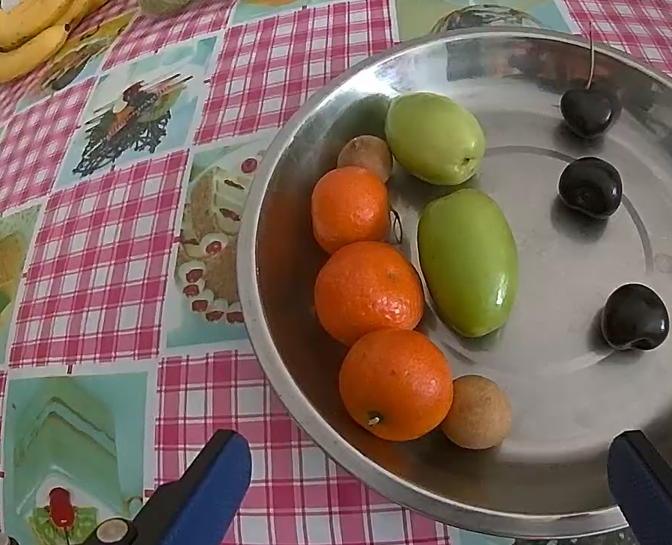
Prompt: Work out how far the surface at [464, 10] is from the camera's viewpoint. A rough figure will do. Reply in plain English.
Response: I'd estimate 262 mm.

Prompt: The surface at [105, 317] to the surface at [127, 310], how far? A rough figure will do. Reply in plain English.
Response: Best guess: 15 mm.

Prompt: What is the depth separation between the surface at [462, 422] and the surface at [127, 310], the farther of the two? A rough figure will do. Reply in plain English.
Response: Something like 76 mm.

